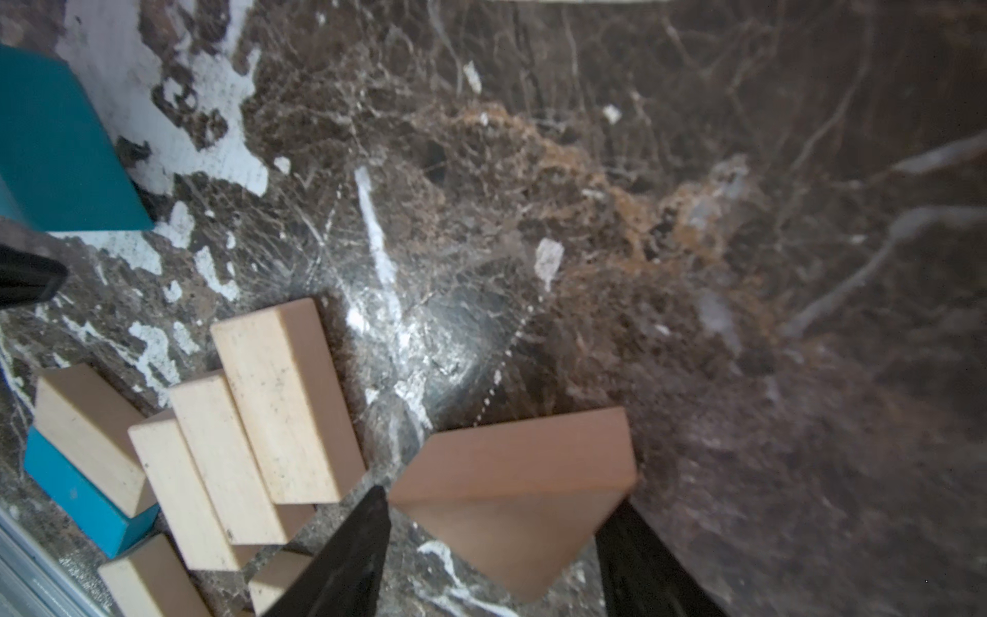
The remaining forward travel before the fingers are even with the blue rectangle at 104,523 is 1.2 inches.
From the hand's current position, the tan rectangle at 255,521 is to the left.
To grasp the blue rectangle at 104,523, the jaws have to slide left.
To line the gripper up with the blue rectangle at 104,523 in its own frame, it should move 6.6 inches to the left and 2.2 inches down.
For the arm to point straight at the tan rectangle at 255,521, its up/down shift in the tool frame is 1.1 inches down.
